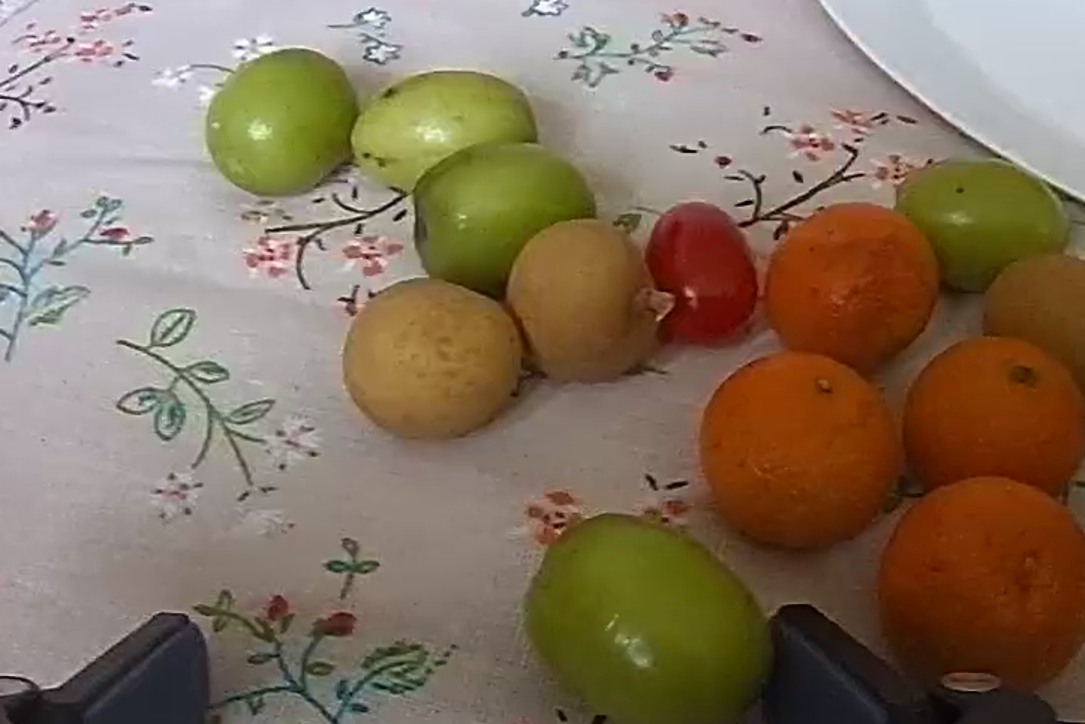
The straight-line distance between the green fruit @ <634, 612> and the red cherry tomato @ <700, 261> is 3.0 in.
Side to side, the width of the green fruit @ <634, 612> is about 1.4 in.
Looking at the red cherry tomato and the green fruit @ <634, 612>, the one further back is the red cherry tomato.
